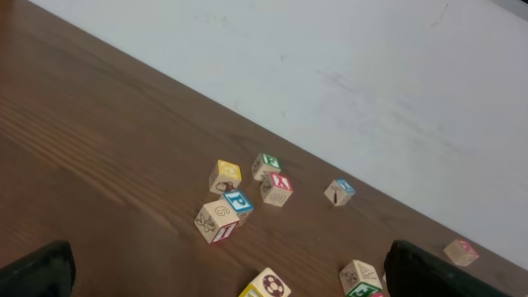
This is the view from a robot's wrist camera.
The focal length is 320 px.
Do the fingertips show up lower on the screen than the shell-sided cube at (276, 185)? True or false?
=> true
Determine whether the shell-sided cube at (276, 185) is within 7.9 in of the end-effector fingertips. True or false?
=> false
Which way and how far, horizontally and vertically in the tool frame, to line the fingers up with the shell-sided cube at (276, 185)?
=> 2.6 in to the right, 6.2 in down
